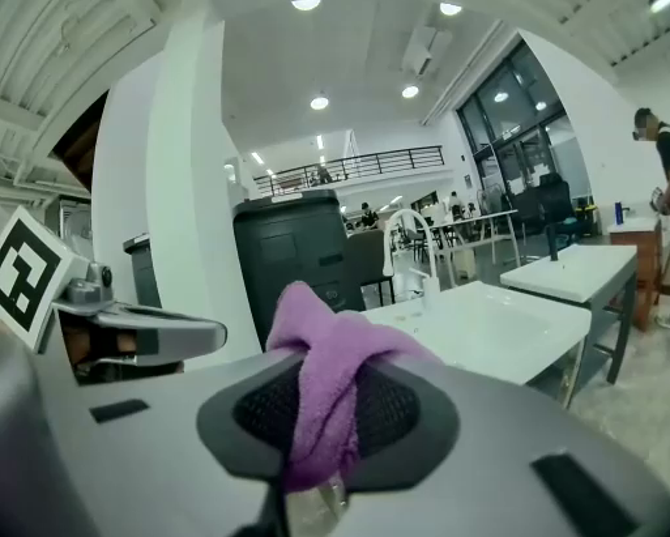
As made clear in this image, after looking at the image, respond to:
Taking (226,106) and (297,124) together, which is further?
(297,124)

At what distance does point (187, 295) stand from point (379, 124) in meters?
7.493

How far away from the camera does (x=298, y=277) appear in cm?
83.5

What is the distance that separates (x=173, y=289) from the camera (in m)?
0.481

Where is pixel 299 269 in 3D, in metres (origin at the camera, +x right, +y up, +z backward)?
(-0.151, -0.007, -0.834)

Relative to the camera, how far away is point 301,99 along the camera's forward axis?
14.420 ft

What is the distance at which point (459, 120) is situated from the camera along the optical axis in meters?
4.605

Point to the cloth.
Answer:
[319, 378]

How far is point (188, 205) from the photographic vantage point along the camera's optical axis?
0.459 metres

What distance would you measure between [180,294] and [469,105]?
25.192 ft

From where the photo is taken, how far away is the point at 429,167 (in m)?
5.728

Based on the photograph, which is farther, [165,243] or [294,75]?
[294,75]

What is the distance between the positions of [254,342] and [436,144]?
26.209 feet

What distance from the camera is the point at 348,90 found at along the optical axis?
4.360 metres

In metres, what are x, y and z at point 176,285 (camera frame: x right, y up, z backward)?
(-0.459, -0.059, -0.481)

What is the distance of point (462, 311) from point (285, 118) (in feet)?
22.062

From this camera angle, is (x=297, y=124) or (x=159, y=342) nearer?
(x=159, y=342)

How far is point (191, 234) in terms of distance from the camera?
1.538 ft
